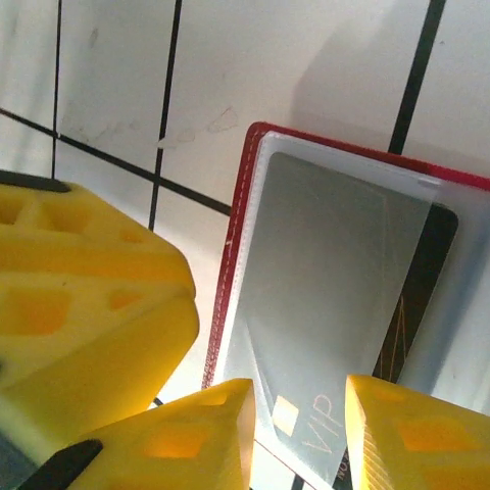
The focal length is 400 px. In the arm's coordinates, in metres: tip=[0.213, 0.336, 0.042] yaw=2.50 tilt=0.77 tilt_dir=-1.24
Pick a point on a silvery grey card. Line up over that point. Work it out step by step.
Silvery grey card: at (321, 307)
Where the gripper would land: (346, 371)
Error right in the picture: about -0.008 m
Error up in the picture: about 0.016 m
Picture right, in the arm's axes = (cos(yaw), sin(yaw)) = (cos(2.50), sin(2.50)) = (-0.801, 0.598)
Picture up, in the arm's axes = (-sin(yaw), cos(yaw)) = (-0.598, -0.801)
Move = error right * picture right + error up * picture up = -0.008 * (-0.801, 0.598) + 0.016 * (-0.598, -0.801) = (-0.003, -0.018) m
Goal = tip + move = (0.213, 0.336) + (-0.003, -0.018) = (0.210, 0.318) m
Distance to move = sqrt((-0.003)^2 + (-0.018)^2) = 0.018 m
Lined up to begin with (within 0.02 m)? 0.018 < 0.02, so yes
